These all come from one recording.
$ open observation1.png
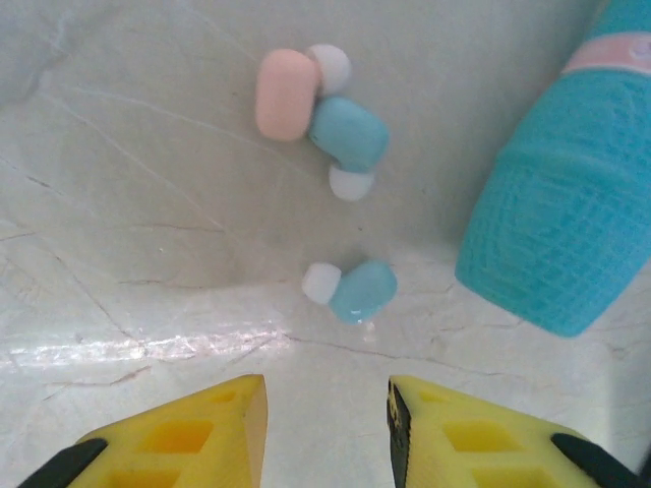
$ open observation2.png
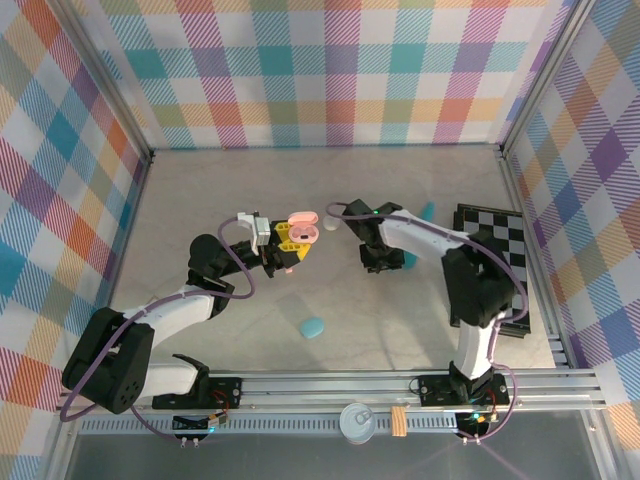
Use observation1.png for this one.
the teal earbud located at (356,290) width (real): 0.6 inches
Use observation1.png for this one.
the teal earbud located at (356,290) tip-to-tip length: 1.1 inches
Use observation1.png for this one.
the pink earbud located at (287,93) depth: 3.7 inches
